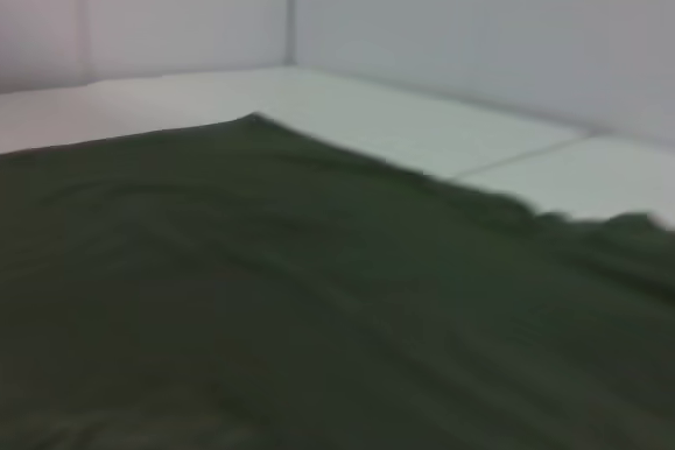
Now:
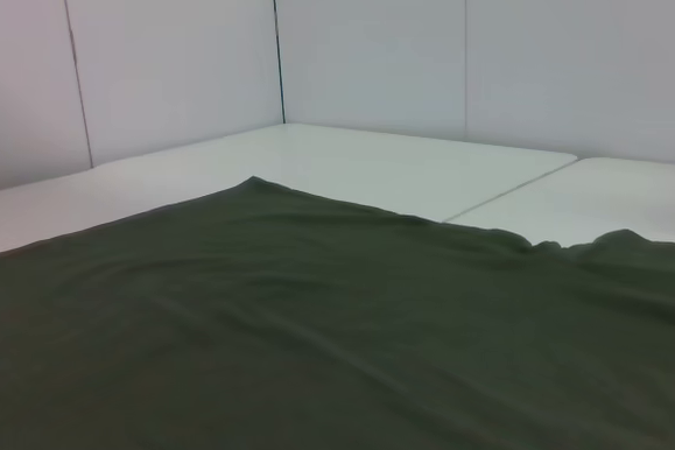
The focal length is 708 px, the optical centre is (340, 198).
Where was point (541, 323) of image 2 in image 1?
[545, 294]
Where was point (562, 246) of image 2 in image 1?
[572, 218]
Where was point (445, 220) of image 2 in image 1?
[453, 178]
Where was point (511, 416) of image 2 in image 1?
[509, 384]
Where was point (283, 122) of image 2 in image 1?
[288, 63]
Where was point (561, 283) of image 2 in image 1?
[567, 256]
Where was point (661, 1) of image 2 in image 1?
out of view
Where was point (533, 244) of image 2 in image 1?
[542, 212]
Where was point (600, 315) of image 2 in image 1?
[606, 292]
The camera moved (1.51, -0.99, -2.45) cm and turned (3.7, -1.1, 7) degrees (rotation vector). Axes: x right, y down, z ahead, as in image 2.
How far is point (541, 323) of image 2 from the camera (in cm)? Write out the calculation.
Match in image 1: (545, 294)
Lens distortion: small
With the camera's turn undone = (545, 294) rotated by (-3.7, 1.1, -7) degrees = (575, 315)
Parallax in x = 575 - 541 = 34 px
Pixels from centre = 575 - 340 = 235 px
Depth = (focal length × move right - pixels from centre × move ahead) / parallax = (708 × 1.51 - 235 × (-2.45)) / 34 = (1069.08 - (-575.75)) / 34 = 1644.83 / 34 = 48.4 cm
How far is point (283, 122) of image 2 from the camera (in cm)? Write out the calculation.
Match in image 1: (288, 63)
Lens distortion: small
With the camera's turn undone = (288, 63) rotated by (-3.7, 1.1, -7) degrees = (289, 116)
Parallax in x = 289 - 283 = 6 px, too small to triangulate
Depth by eye ≈ 131.2 cm
